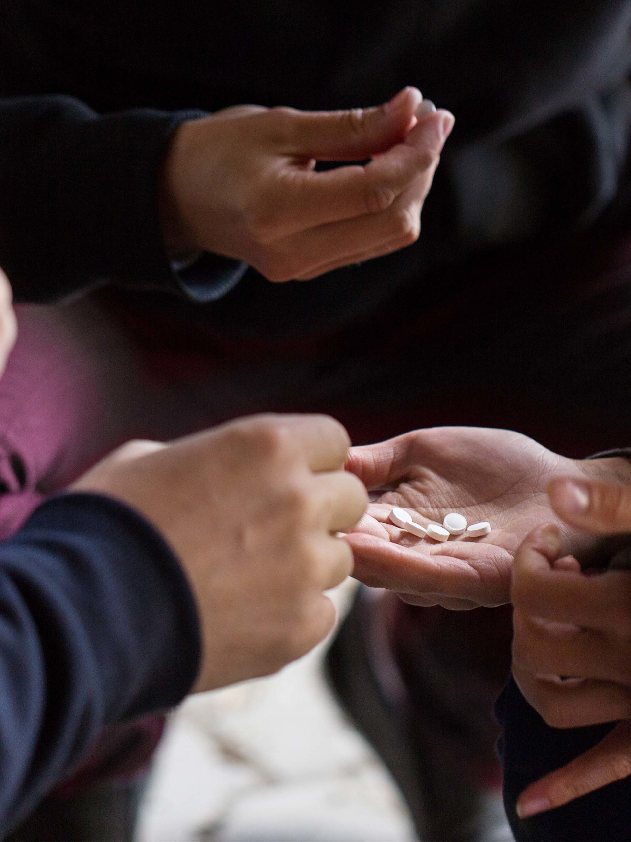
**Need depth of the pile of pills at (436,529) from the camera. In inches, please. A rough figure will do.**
19

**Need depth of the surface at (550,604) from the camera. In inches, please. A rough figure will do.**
16

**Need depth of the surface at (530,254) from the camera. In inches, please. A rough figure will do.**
23

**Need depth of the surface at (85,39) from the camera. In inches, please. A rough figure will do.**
21

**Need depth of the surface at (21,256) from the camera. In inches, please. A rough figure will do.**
21

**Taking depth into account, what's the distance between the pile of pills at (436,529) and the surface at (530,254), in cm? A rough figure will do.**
19

